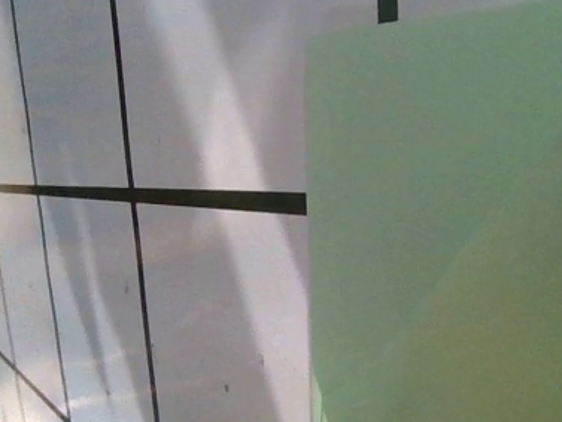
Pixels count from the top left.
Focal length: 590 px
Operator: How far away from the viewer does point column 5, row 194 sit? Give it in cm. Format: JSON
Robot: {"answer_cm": 30}
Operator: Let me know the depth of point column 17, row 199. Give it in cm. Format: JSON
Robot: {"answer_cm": 28}
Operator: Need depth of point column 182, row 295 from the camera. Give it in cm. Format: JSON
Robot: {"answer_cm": 15}
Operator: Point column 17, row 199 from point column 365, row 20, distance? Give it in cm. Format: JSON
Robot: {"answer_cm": 23}
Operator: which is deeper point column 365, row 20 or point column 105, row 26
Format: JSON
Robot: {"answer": "point column 105, row 26"}
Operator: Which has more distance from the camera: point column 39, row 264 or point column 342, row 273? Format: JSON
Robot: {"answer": "point column 39, row 264"}
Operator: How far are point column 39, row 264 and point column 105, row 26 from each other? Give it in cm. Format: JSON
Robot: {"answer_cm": 13}
